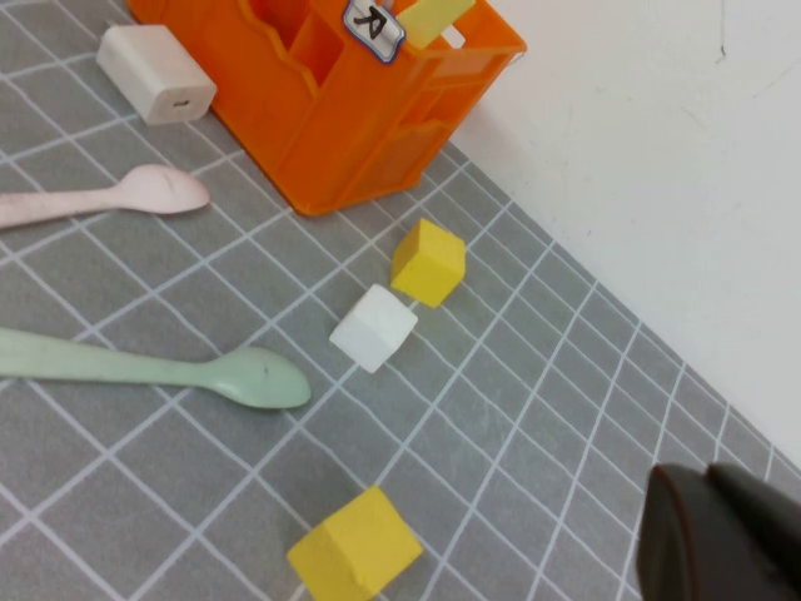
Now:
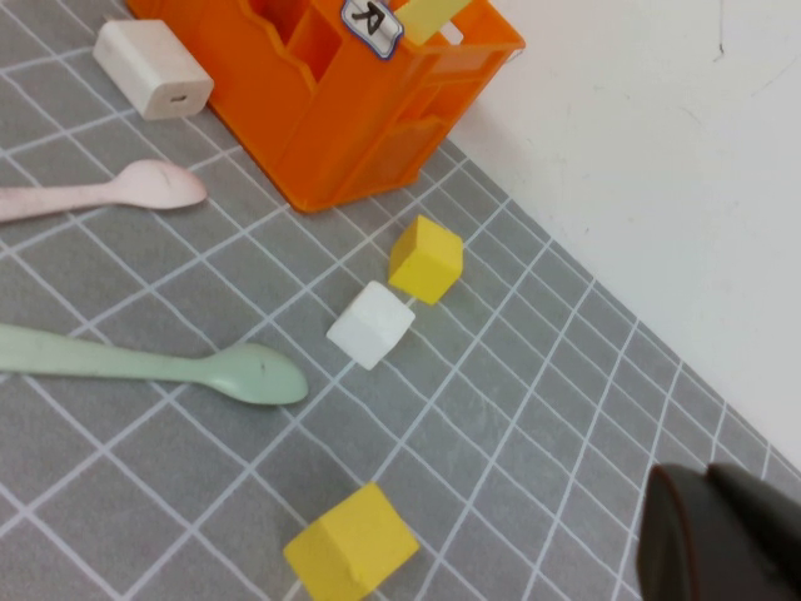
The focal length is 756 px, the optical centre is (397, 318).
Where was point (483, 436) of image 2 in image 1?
[486, 439]
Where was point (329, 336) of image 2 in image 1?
[332, 339]
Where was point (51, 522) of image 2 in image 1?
[56, 527]
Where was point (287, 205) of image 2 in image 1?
[289, 209]
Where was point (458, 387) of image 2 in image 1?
[461, 390]
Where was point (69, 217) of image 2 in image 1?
[73, 222]
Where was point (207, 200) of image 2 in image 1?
[210, 205]
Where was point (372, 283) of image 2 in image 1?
[374, 286]
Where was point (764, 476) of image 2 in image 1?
[767, 478]
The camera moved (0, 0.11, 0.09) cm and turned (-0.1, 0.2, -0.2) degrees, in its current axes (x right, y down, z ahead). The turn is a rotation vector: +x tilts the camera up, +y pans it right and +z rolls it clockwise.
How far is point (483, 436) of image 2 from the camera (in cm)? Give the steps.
Same point in image 1: (486, 439)
Lens distortion: small
With the camera's turn undone = (486, 439) rotated by (0.1, -0.2, 0.2) degrees = (483, 438)
Disparity in y = 438 − 436 = 2 px, too small to triangulate
Depth ≈ 44.6 cm
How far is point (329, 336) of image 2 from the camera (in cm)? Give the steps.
Same point in image 1: (332, 339)
Lens distortion: small
With the camera's turn undone = (332, 339) rotated by (0.1, -0.2, 0.2) degrees = (329, 337)
Disparity in y = 337 − 336 = 1 px, too small to triangulate
Depth ≈ 42.0 cm
